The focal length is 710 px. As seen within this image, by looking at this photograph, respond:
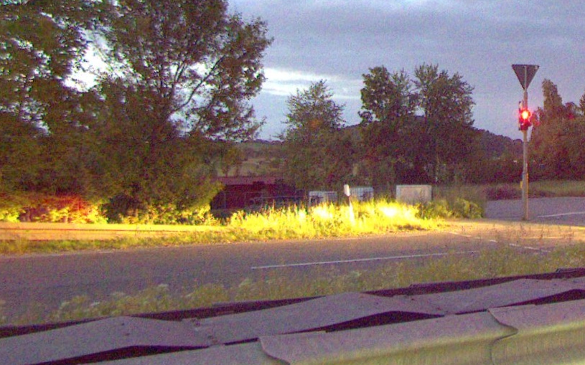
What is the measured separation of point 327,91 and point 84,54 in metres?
61.3

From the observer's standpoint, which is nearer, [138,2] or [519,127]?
[138,2]

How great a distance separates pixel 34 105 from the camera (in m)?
19.1

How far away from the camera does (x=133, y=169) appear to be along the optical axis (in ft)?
58.5

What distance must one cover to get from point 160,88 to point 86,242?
5.51 meters

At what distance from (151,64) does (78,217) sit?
375cm

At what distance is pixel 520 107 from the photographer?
779 inches

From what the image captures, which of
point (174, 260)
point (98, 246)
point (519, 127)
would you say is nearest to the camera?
point (174, 260)

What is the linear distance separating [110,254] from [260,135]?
7.23 meters

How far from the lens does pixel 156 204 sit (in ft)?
61.0

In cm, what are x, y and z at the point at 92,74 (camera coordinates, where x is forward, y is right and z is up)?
(1775, -454, 247)

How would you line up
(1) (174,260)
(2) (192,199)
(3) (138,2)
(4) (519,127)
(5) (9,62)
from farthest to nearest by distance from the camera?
(4) (519,127) → (2) (192,199) → (3) (138,2) → (5) (9,62) → (1) (174,260)

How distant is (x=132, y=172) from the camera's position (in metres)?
18.0

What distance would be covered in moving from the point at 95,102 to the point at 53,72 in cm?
120

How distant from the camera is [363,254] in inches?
470

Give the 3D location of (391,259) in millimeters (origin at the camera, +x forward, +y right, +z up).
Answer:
(11267, 1589, -1178)

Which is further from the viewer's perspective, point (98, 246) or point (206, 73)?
point (206, 73)

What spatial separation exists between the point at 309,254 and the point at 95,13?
8429mm

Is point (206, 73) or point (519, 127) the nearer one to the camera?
point (206, 73)

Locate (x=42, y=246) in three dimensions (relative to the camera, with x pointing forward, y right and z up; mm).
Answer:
(14026, -4383, -1078)

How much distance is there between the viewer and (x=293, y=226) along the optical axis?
51.9 feet

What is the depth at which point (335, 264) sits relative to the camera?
10.7m

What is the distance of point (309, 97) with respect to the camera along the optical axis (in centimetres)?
7580
